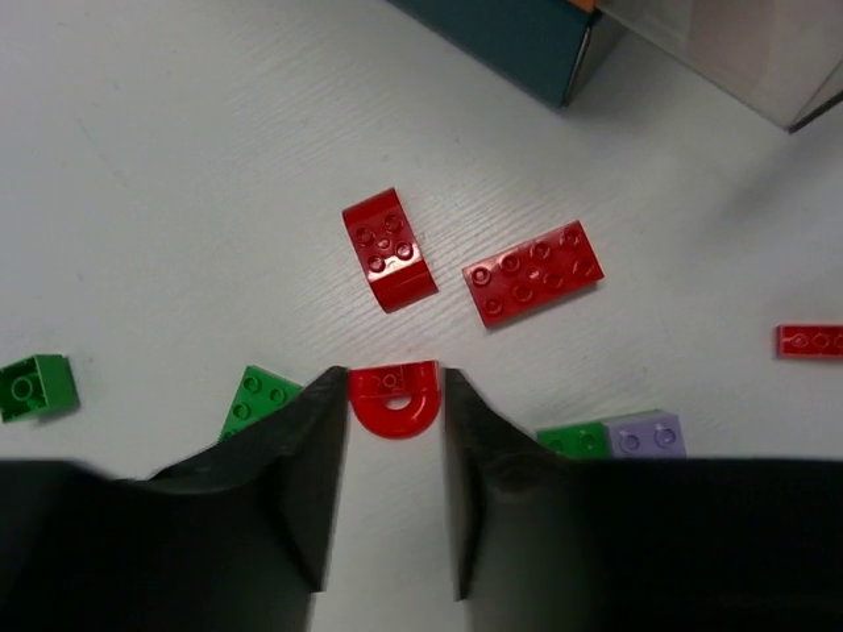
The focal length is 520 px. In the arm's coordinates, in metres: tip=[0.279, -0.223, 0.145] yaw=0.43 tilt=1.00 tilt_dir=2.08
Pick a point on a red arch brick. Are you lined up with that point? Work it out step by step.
Red arch brick: at (391, 399)
Spot straight below the gripper: (432, 379)
Gap right in the picture ~ -0.022 m
Gap up in the picture ~ -0.011 m
Picture right, in the arm's axes = (cos(yaw), sin(yaw)) = (cos(0.43), sin(0.43)) = (0.909, 0.417)
Picture up, in the arm's axes = (-sin(yaw), cos(yaw)) = (-0.417, 0.909)
Move = gap right * picture right + gap up * picture up = -0.022 * (0.909, 0.417) + (-0.011) * (-0.417, 0.909) = (-0.015, -0.019) m
New position = tip + move = (0.279, -0.223) + (-0.015, -0.019) = (0.264, -0.242) m
Length of the move = sqrt((-0.015)**2 + (-0.019)**2) = 0.024 m
Lined up (within 0.02 m)? 0.024 >= 0.02, so no
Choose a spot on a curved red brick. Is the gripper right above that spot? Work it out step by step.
Curved red brick: at (389, 250)
Spot straight below the gripper: (432, 379)
Gap right in the picture ~ -0.021 m
Gap up in the picture ~ 0.067 m
Picture right, in the arm's axes = (cos(yaw), sin(yaw)) = (cos(0.43), sin(0.43)) = (0.909, 0.417)
Picture up, in the arm's axes = (-sin(yaw), cos(yaw)) = (-0.417, 0.909)
Move = gap right * picture right + gap up * picture up = -0.021 * (0.909, 0.417) + 0.067 * (-0.417, 0.909) = (-0.047, 0.052) m
New position = tip + move = (0.279, -0.223) + (-0.047, 0.052) = (0.232, -0.171) m
Length of the move = sqrt((-0.047)**2 + 0.052**2) = 0.070 m
Lined up (within 0.02 m)? 0.070 >= 0.02, so no
